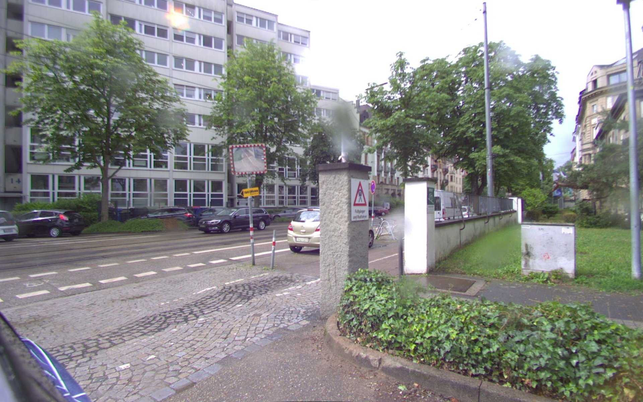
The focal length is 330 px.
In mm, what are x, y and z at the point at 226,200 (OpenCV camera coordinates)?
(-9696, 24, 36173)

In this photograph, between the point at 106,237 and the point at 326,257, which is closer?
the point at 326,257

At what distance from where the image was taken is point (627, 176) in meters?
14.7

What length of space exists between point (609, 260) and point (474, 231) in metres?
3.36

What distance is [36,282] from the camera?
738cm

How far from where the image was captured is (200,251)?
11600 millimetres

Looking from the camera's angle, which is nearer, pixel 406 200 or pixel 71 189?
pixel 406 200

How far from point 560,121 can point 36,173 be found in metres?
45.2

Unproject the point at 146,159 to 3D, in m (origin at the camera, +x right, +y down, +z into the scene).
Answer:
(-18.76, -4.34, 36.90)

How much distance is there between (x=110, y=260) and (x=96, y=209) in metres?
18.4

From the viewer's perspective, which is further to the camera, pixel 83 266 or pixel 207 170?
pixel 207 170

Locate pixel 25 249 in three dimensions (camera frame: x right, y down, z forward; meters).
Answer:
(-11.05, 1.83, 12.69)

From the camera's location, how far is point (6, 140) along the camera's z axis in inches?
1069

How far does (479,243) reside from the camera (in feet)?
35.5

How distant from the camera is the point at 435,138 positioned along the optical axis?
17115 mm

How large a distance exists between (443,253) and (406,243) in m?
1.38

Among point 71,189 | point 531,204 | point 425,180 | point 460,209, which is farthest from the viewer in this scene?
point 71,189

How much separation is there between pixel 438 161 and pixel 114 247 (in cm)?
3191

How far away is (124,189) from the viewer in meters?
31.8

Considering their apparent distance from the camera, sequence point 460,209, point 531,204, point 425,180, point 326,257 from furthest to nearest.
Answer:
point 531,204, point 326,257, point 460,209, point 425,180

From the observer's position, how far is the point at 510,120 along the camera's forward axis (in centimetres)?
2675

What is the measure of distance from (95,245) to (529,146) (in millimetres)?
32993

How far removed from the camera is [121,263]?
30.8 ft
